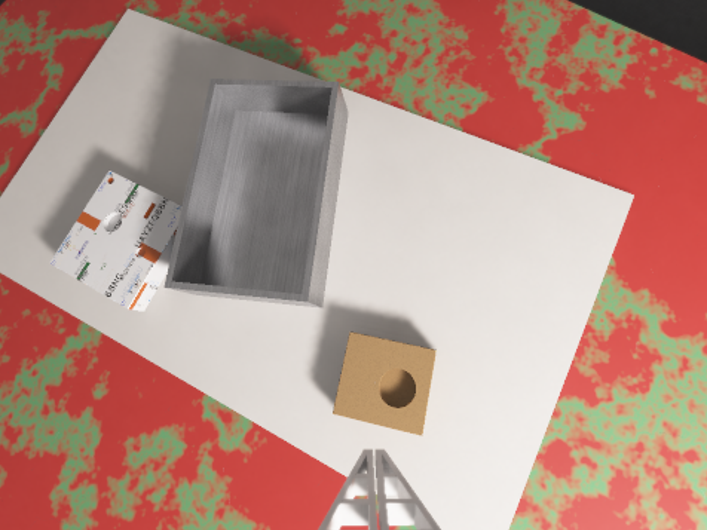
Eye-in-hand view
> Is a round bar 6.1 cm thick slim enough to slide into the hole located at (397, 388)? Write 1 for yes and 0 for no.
0
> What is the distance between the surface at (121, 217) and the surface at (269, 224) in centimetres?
13.9 cm
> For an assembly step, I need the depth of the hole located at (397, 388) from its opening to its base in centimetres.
1.0 cm
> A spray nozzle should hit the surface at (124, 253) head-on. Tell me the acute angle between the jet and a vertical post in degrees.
0 deg
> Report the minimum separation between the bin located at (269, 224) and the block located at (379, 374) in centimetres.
3.4 cm
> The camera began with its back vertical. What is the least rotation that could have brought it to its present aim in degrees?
76 deg
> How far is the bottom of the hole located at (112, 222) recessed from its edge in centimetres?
0.6 cm
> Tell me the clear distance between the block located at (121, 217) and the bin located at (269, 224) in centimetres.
1.2 cm
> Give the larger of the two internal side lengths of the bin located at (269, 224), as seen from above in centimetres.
17.6 cm
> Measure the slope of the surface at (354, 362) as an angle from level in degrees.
0 deg
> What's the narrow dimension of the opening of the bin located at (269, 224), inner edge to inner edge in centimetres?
10.6 cm
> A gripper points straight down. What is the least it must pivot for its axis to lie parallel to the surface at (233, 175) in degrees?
90 deg
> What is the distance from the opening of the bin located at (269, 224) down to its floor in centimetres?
4.5 cm
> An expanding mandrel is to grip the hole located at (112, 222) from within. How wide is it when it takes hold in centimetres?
1.8 cm
